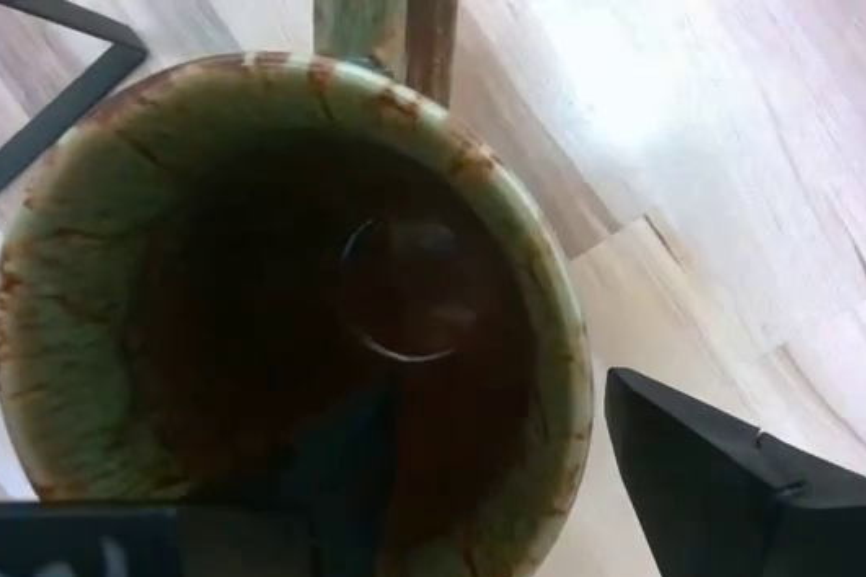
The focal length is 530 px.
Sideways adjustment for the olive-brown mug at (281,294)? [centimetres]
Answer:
left 6cm
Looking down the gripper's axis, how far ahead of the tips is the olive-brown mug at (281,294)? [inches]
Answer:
2in
